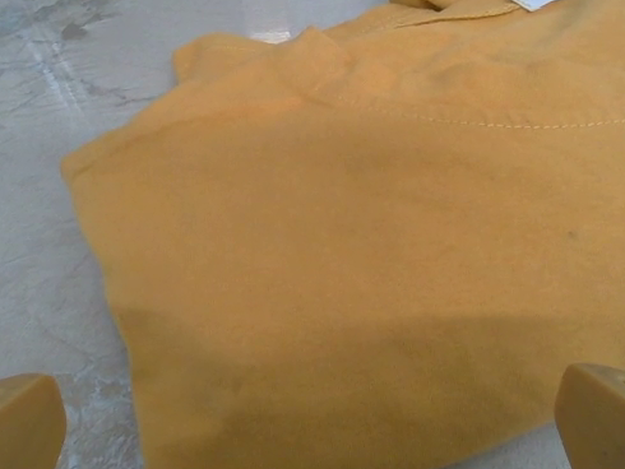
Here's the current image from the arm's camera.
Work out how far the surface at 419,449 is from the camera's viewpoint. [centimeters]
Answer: It's 12.9 cm away.
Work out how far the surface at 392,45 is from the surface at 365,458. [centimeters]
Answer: 14.0 cm
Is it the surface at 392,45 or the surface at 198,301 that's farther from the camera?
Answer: The surface at 392,45, by depth.
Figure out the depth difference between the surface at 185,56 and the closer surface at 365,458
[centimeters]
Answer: 10.9 cm.
